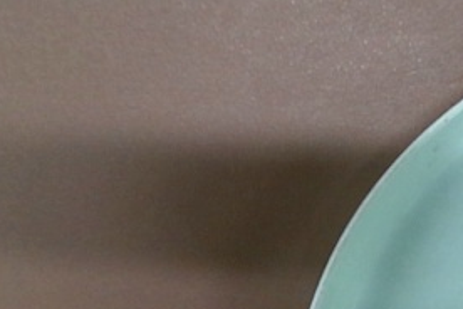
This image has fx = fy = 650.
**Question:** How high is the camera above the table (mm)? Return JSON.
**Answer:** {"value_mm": 158}

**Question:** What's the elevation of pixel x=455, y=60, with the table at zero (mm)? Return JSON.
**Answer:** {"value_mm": 0}

